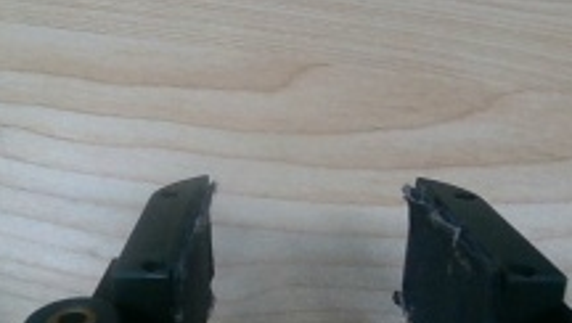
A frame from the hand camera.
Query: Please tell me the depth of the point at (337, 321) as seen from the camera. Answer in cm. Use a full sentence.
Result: The z-distance from the camera to the point at (337, 321) is 12.1 centimetres.
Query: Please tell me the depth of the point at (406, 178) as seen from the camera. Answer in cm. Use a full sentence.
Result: The z-distance from the camera to the point at (406, 178) is 14.3 centimetres.
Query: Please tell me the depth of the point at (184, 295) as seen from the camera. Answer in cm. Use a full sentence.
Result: The z-distance from the camera to the point at (184, 295) is 7.4 centimetres.
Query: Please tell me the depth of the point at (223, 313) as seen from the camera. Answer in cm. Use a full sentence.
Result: The z-distance from the camera to the point at (223, 313) is 12.1 centimetres.
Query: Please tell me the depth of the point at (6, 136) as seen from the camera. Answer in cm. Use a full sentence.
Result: The z-distance from the camera to the point at (6, 136) is 14.8 centimetres.
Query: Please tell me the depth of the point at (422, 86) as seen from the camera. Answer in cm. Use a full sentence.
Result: The z-distance from the camera to the point at (422, 86) is 16.2 centimetres.
